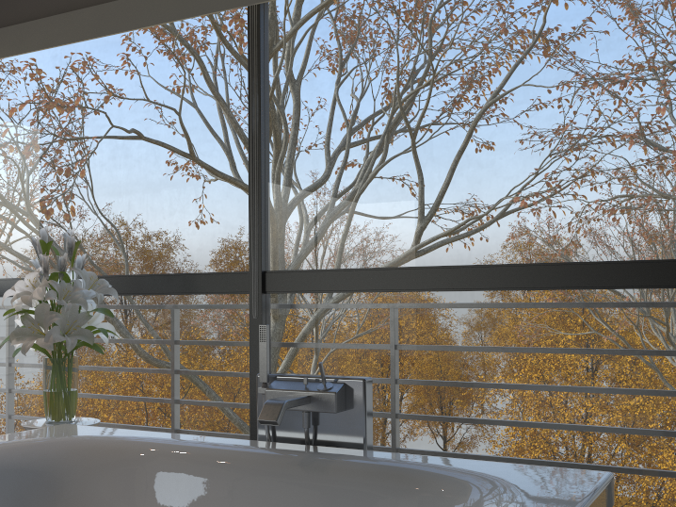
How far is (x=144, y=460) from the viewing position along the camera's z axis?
2666mm

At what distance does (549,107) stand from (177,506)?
10.5 feet

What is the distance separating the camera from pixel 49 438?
9.01 feet

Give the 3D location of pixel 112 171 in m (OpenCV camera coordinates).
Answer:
(-1.65, -0.59, 6.03)

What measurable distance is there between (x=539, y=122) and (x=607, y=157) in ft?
1.45

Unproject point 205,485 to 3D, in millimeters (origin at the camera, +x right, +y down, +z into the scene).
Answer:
(-407, 714, 2538)

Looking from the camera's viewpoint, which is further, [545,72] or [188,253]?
[188,253]

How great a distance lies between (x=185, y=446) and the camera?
265 centimetres

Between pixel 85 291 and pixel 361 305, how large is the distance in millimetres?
3431

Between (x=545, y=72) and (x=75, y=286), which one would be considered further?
(x=545, y=72)

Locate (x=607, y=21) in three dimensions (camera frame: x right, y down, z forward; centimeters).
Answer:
(149, -128, 473)

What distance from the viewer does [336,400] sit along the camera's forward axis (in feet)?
8.43

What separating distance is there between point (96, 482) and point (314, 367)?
38934 millimetres

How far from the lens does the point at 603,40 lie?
15.5ft

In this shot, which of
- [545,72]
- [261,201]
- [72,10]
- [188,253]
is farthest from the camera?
[188,253]

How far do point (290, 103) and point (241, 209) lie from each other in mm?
760

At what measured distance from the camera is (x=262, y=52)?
346 centimetres

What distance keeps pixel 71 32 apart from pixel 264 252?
1488 mm

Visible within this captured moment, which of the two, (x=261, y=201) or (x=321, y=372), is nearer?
(x=321, y=372)

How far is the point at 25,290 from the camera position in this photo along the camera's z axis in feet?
10.6

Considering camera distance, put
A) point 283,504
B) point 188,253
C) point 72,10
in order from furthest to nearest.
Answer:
point 188,253, point 72,10, point 283,504

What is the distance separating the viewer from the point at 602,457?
47304mm

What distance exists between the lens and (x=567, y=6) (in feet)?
51.5
